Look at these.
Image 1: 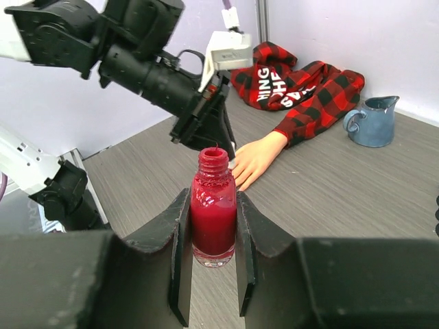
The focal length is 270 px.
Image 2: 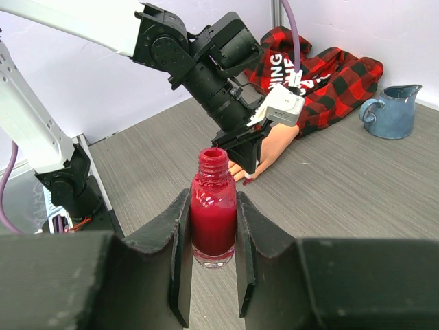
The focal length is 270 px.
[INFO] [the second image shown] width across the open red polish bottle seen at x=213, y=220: 19 mm
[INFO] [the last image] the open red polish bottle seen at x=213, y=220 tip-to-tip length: 55 mm
